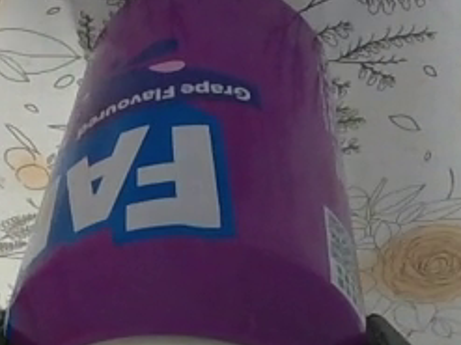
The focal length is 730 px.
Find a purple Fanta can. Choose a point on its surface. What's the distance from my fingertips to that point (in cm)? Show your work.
Where the fingertips would meet: pixel (189, 305), depth ≈ 14.9 cm
Purple Fanta can: pixel (189, 325), depth ≈ 10.5 cm
Forward = object depth - fingertip depth = 10.5 - 14.9 = -4.4 cm
Right of the fingertips ≈ 0.0 cm
Down from the fingertips ≈ -0.3 cm
Straight-line distance = sqrt(forward^2 + right^2 + down^2) = sqrt((-4.4)^2 + 0.0^2 + (-0.3)^2) = 4.4 cm
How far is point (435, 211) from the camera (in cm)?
23.5
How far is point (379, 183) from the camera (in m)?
0.228
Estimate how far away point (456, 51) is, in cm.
19.7
